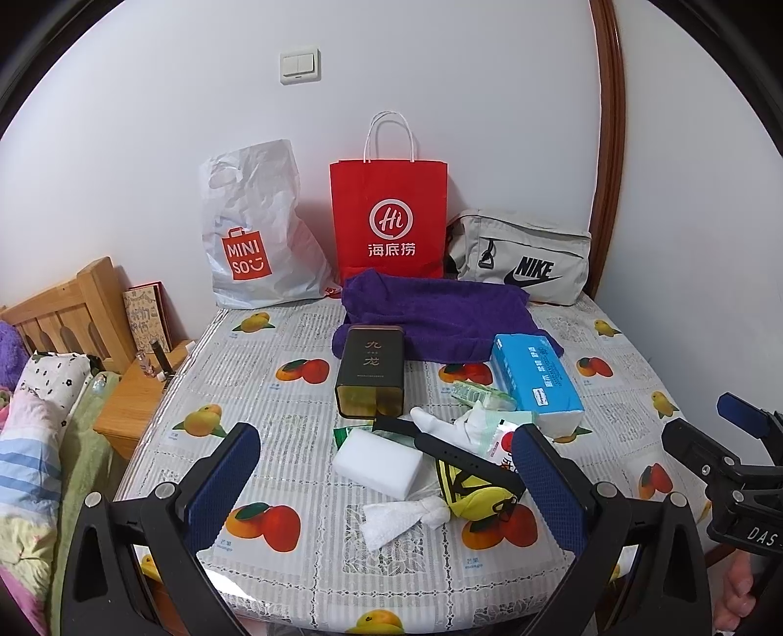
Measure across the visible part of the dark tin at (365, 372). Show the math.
Physical size ≈ 7.8 cm
Opposite edges: (338, 372), (403, 373)
Size in pixels = √((403 − 338)² + (373 − 372)²) = 65 px
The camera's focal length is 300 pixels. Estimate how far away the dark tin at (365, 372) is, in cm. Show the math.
Distance = focal length × physical size ÷ size in pixels = 300 × 7.8 ÷ 65 = 36.0 cm
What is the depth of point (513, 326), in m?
0.531
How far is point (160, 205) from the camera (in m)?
0.569
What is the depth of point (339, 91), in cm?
48.3
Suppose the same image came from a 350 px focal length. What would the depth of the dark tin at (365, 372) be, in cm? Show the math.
Distance = focal length × physical size ÷ size in pixels = 350 × 7.8 ÷ 65 = 42.0 cm
